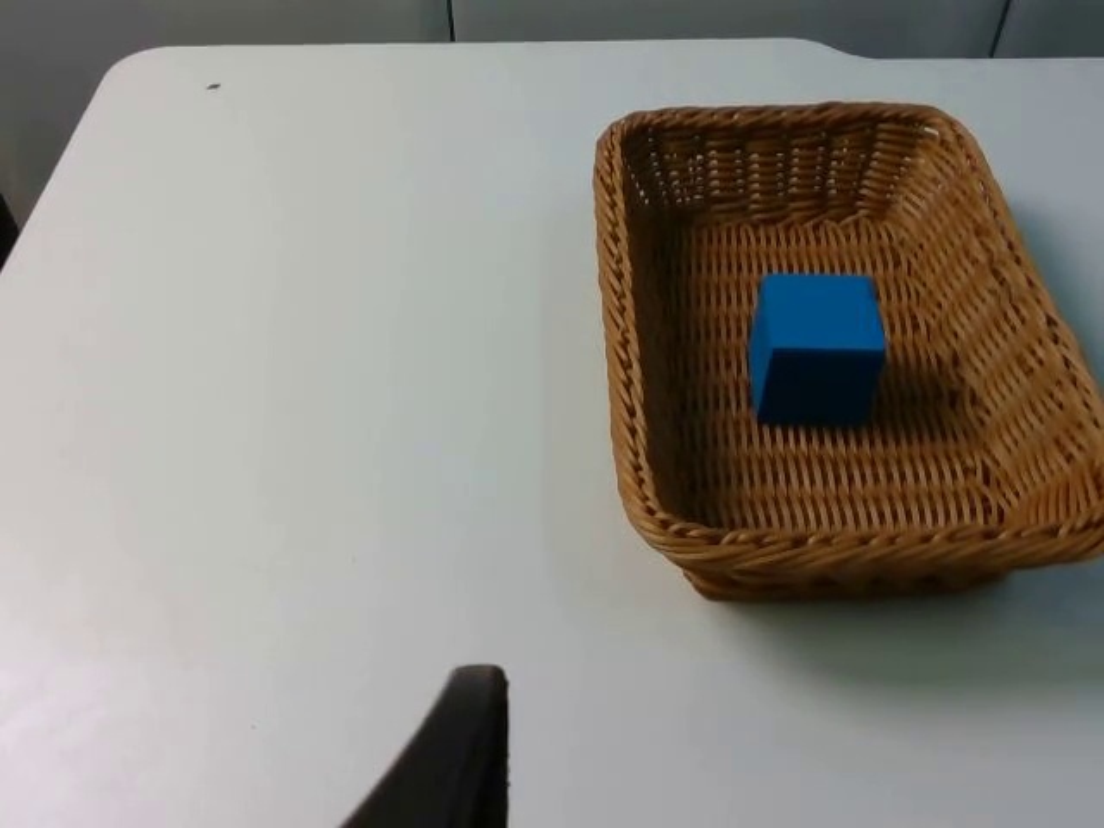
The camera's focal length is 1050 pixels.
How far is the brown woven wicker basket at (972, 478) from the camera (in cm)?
44.8
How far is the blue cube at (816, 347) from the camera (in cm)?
49.0
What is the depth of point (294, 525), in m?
0.49
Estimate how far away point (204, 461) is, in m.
0.51
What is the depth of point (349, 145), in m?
0.68
